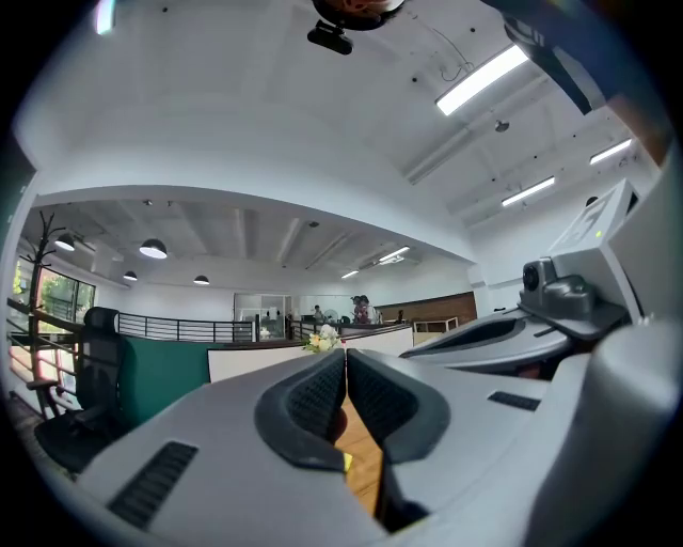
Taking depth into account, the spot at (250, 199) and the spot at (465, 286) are 17.1 ft apart.
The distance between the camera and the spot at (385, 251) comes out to 16.9 ft.
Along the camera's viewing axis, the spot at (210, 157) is 3.4 ft out.
